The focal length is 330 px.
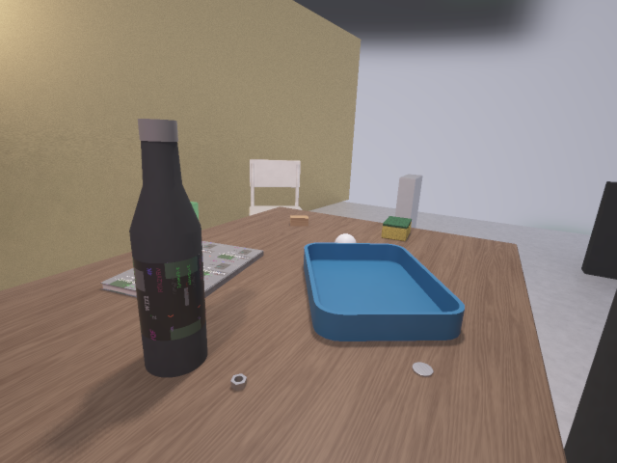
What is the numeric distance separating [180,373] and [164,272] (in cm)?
10.5

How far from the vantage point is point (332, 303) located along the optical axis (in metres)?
0.46

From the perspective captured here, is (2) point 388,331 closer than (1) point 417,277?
Yes

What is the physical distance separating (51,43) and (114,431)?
264.7 cm

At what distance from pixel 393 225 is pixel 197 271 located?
1.771ft

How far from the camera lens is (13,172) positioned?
2016 millimetres

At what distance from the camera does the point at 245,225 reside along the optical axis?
83.3cm

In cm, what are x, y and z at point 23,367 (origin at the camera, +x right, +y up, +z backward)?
(-27.2, -13.0, -31.7)

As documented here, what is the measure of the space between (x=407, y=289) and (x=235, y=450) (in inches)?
13.42

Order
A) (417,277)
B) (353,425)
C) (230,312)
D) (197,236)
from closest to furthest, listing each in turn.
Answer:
(353,425)
(197,236)
(230,312)
(417,277)

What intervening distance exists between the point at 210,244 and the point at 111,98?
92.11 inches

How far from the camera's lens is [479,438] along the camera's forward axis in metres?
0.26

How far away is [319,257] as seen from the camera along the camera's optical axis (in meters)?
0.61

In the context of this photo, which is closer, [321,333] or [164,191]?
[164,191]

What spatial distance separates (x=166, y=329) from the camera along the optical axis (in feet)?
0.98

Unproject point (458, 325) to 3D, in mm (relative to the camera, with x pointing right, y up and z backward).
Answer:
(175, -110, -389)

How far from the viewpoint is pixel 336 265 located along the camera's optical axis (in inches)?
23.21

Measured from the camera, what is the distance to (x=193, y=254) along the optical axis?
0.971 feet

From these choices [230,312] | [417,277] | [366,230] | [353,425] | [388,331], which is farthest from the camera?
[366,230]

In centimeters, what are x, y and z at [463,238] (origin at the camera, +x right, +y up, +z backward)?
(37.0, -1.7, -79.5)

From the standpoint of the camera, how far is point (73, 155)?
89.04 inches

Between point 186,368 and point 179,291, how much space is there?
0.266ft
